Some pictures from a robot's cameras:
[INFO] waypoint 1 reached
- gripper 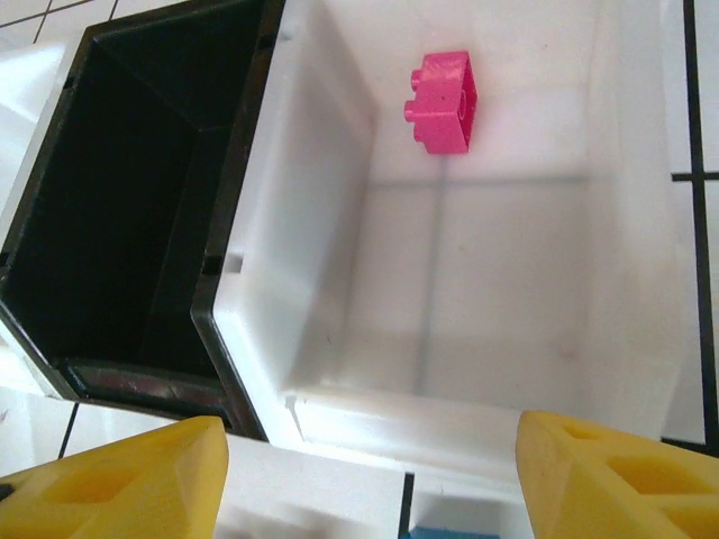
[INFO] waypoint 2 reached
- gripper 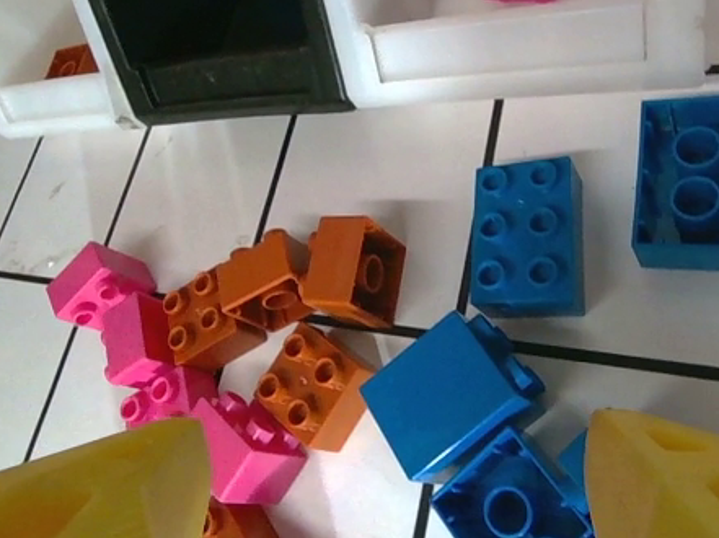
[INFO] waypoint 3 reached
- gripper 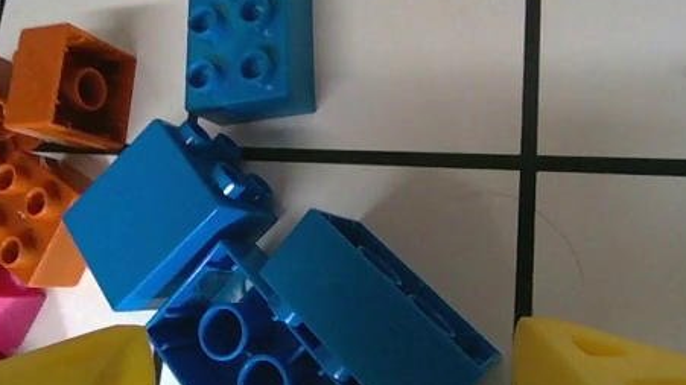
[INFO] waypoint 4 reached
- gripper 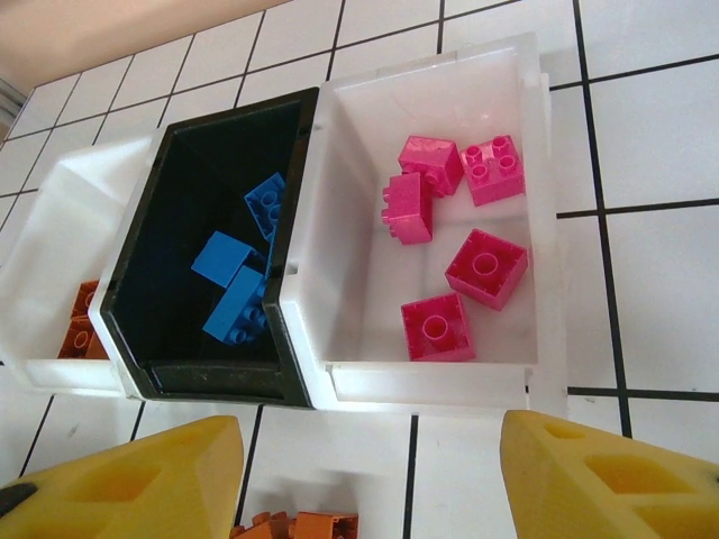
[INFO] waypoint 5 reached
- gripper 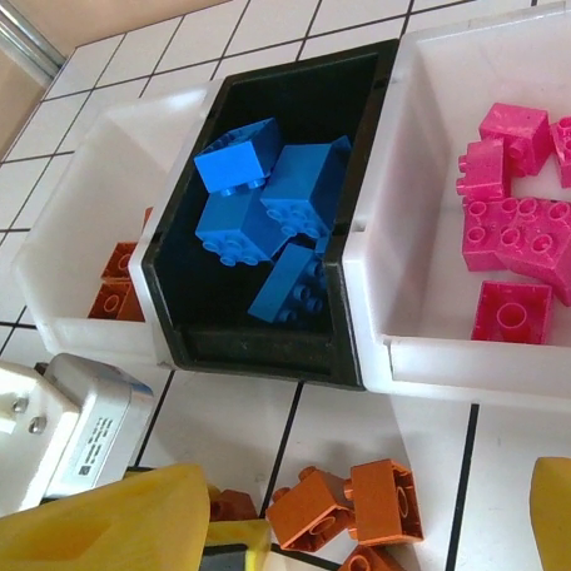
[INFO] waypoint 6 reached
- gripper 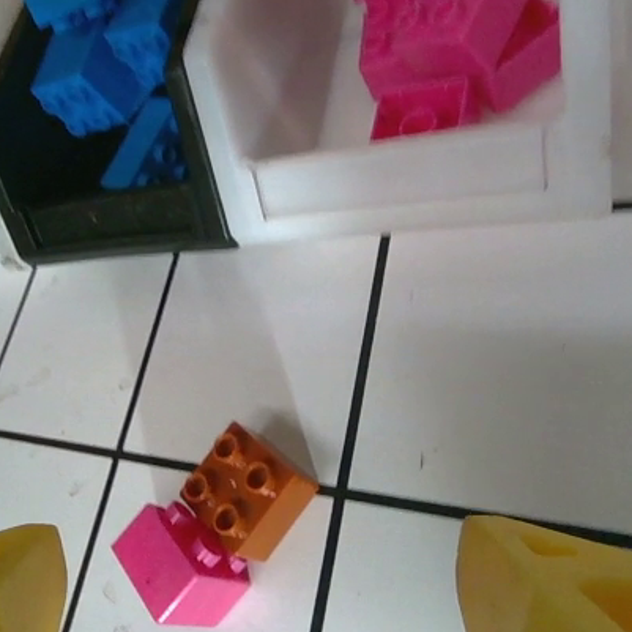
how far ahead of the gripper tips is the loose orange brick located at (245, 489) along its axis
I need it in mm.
85

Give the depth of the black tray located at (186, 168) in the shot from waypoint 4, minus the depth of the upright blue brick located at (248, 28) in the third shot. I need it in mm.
144

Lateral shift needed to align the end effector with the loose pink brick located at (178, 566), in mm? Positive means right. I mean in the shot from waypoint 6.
-22

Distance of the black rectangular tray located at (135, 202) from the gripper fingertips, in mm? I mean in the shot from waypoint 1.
202

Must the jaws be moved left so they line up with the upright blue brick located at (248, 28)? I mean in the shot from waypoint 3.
yes

